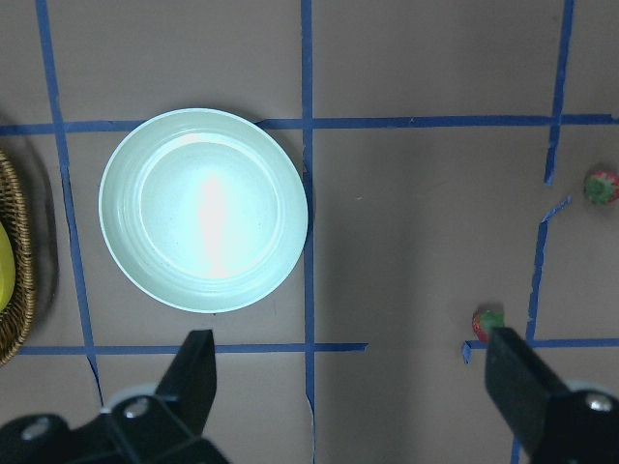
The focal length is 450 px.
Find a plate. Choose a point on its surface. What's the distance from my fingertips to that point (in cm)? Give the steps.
Where the fingertips would meet: at (349, 340), depth ≈ 15.9 cm
Plate: at (203, 205), depth ≈ 44.6 cm
Ahead = object depth - fingertip depth = 44.6 - 15.9 = 28.7 cm
Right of the fingertips ≈ -12.4 cm
Down from the fingertips ≈ -6.3 cm
Straight-line distance = √(ahead² + right² + down²) = √(28.7² + (-12.4)² + (-6.3)²) = 31.9 cm
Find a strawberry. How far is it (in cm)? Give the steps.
Position in the image: (603, 183)
Edge pixels: (601, 170), (601, 204)
Size in pixels = 204 - 170 = 34 px
Actual size ≈ 3.2 cm
Distance = focal length · actual size / size in pixels = 450 · 3.2 / 34 = 42.4 cm
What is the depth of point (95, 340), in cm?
48.7
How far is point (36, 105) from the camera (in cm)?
42.5
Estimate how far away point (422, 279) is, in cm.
47.3
